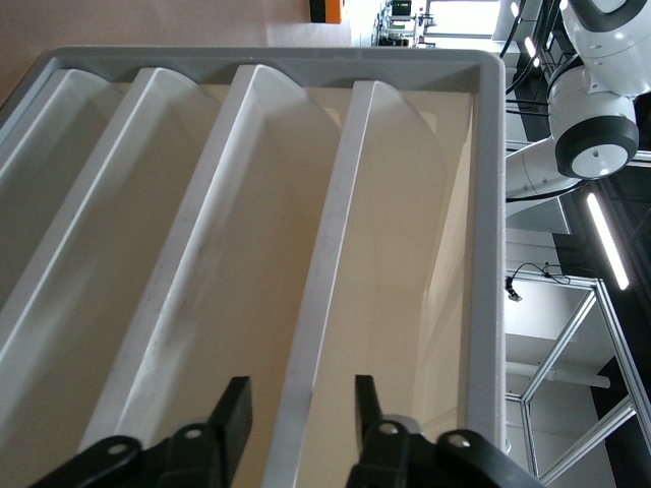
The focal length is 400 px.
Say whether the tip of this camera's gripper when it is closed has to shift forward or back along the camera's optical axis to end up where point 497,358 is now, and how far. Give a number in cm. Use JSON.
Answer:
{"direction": "back", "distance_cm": 2.9}

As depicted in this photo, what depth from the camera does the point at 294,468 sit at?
0.135m

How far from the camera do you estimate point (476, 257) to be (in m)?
0.154

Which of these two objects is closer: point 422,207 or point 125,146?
point 125,146

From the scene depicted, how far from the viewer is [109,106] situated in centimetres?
25.2

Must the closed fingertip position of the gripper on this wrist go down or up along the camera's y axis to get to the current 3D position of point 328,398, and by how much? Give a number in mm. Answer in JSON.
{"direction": "down", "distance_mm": 24}

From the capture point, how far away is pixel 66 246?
19.2 centimetres

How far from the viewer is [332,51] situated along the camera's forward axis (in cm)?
21.8

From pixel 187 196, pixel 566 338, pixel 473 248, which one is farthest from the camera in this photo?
pixel 566 338

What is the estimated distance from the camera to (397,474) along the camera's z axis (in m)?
0.089

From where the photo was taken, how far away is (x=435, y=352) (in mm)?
225

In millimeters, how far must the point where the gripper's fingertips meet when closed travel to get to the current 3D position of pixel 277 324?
55

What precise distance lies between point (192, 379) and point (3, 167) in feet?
0.552

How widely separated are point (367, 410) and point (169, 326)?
89 mm

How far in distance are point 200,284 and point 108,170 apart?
88 millimetres

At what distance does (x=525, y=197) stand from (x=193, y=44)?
1.571 feet

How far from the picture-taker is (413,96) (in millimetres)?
223

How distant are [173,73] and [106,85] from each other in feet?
0.180

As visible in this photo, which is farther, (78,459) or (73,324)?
(73,324)

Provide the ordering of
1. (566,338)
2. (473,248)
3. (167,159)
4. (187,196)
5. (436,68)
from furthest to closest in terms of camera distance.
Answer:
(566,338)
(167,159)
(436,68)
(187,196)
(473,248)

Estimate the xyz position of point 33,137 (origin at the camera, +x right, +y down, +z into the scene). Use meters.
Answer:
(-0.178, -0.067, 0.235)

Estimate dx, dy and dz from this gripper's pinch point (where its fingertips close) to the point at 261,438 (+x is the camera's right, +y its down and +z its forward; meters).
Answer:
(-0.021, 0.028, 0.021)

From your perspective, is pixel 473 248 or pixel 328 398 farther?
pixel 328 398

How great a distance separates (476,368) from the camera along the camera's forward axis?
135 millimetres

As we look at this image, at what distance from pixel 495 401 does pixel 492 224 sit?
0.223 feet

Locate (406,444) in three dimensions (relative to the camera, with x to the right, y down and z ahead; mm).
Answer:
(22, 55, 109)

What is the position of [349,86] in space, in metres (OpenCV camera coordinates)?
(0.012, -0.094, 0.227)
